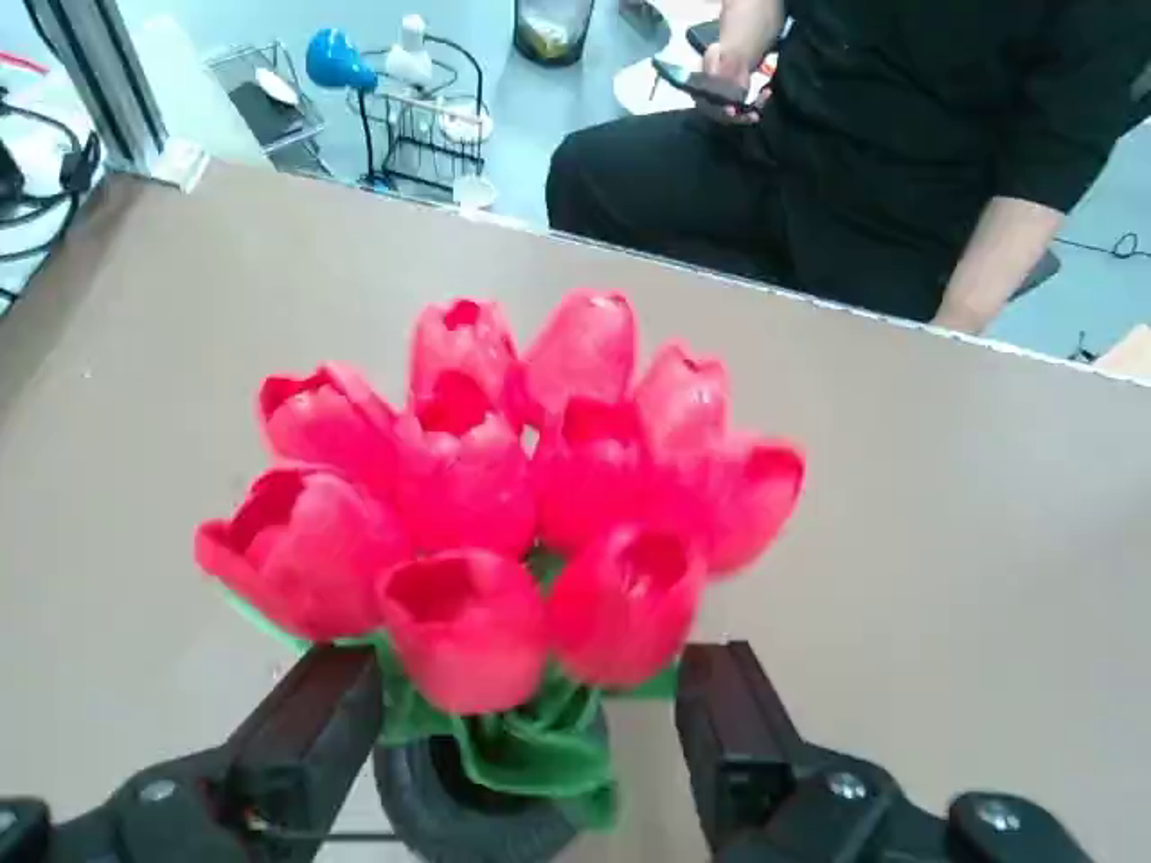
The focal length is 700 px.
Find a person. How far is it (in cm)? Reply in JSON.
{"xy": [864, 142], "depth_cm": 95.8}
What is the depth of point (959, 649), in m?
0.534
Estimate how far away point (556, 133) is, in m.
1.993
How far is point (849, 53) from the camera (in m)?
0.915
